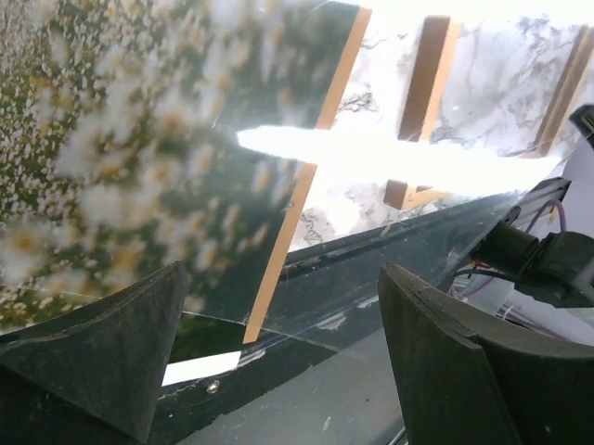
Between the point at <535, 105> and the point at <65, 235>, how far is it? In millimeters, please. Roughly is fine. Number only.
510

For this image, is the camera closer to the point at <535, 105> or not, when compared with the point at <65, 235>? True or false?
false

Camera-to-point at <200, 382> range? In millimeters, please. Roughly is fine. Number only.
272

